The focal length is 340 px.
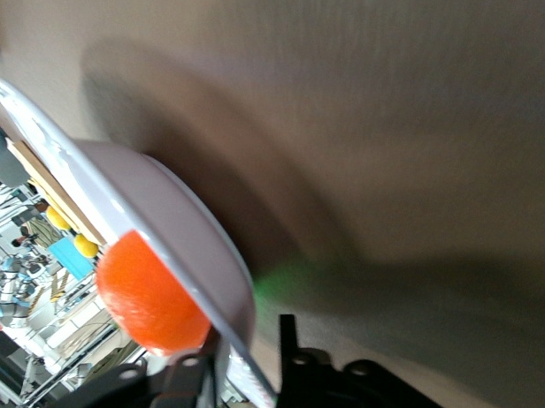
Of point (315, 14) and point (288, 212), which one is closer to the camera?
point (315, 14)

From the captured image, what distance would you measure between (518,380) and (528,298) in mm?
35

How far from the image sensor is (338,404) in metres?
0.10

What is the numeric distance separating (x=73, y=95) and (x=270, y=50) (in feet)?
0.60

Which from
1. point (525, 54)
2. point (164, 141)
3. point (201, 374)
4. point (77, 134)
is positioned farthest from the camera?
point (77, 134)

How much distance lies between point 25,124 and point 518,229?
0.592 ft

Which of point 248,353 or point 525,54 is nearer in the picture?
point 525,54

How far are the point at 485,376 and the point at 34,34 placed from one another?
262mm

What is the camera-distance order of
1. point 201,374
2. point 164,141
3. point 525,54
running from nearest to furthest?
point 525,54 < point 201,374 < point 164,141

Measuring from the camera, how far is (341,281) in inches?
4.85

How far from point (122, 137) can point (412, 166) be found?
17.0 cm

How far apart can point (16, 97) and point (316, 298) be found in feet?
0.46

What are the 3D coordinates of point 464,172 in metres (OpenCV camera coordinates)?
(0.036, -0.006, 0.064)

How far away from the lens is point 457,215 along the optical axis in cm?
7.1

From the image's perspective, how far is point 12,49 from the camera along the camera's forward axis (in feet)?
0.81

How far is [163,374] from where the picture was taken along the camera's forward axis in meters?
0.12

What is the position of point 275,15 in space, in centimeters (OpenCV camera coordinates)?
(0.1, -4.0, 7.2)

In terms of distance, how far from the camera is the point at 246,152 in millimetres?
114

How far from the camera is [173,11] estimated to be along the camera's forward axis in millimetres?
95

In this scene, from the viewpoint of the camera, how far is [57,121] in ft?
0.97

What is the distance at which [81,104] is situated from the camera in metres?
0.21

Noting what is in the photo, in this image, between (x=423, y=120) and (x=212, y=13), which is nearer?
(x=423, y=120)

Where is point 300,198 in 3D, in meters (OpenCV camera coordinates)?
(0.009, -0.002, 0.108)
